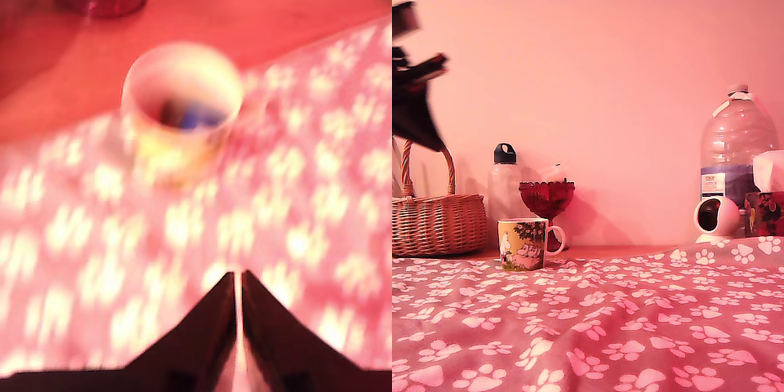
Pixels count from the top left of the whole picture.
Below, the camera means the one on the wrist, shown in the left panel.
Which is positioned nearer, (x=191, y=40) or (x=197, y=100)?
(x=197, y=100)

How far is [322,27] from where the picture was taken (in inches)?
17.57

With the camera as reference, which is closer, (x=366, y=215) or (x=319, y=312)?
(x=319, y=312)

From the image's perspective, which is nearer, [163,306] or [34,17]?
[163,306]

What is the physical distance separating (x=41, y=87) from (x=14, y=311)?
196mm

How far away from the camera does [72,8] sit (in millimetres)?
431

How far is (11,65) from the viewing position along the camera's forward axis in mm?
399

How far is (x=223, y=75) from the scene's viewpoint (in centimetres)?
31.3

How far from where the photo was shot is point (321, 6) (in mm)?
462

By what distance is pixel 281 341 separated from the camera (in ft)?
0.28

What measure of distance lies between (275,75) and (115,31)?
16.3 cm

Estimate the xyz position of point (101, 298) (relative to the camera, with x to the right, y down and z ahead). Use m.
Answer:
(-0.065, 0.070, 0.305)

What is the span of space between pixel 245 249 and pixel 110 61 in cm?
22.0

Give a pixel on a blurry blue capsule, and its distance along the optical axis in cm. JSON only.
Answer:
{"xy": [193, 116], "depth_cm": 35.5}

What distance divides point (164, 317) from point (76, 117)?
0.19m

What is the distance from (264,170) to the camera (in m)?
0.36

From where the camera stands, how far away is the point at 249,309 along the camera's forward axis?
102 millimetres

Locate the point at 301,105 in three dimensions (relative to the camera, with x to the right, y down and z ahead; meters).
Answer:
(0.097, -0.083, 0.392)
